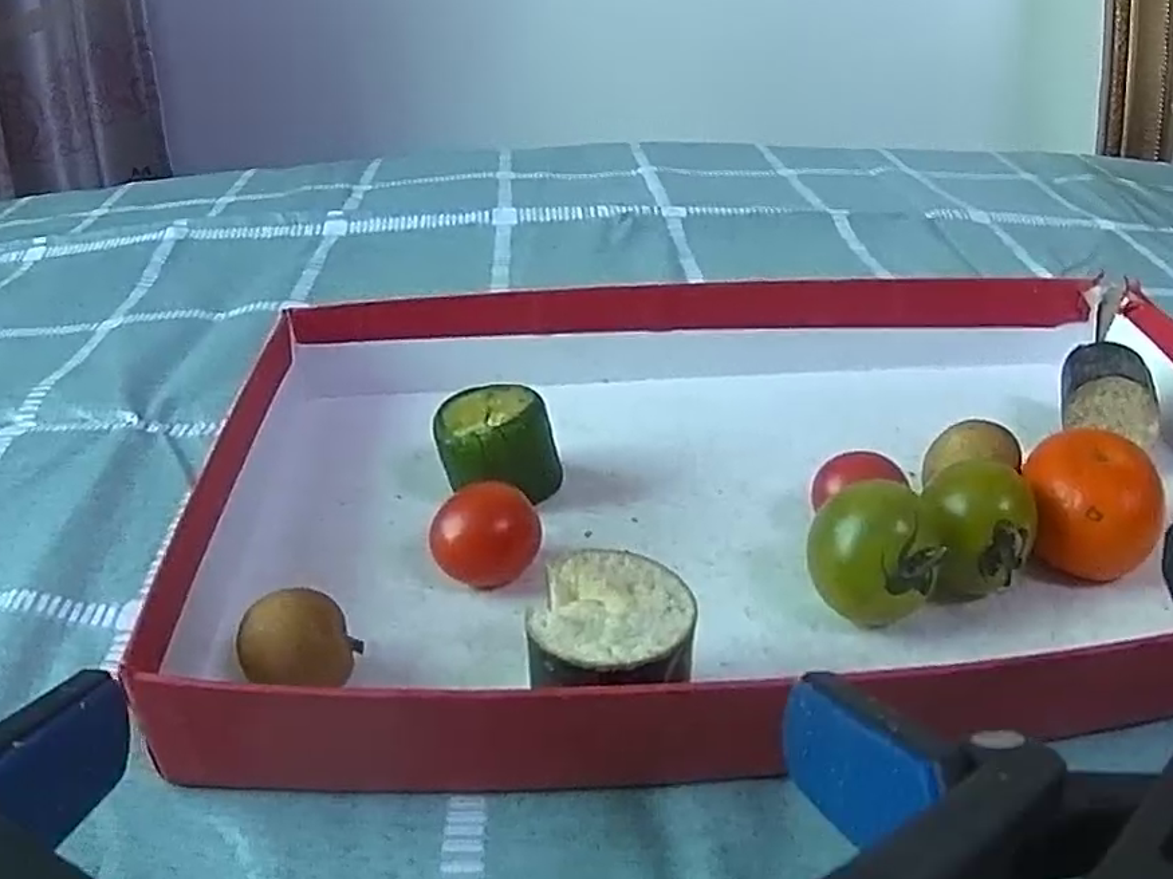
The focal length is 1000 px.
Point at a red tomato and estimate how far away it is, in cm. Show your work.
Location: (483, 540)
Edges: (447, 573), (525, 496)
Span in pixels = sqrt((525 - 447)**2 + (573 - 496)**2) = 110 px
Physical span ~ 2.8 cm
Distance from the camera = focal length * physical span / span in pixels = 1000 * 2.8 / 110 = 25.5 cm
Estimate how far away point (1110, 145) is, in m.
0.865
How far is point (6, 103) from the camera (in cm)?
113.6
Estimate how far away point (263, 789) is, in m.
0.201
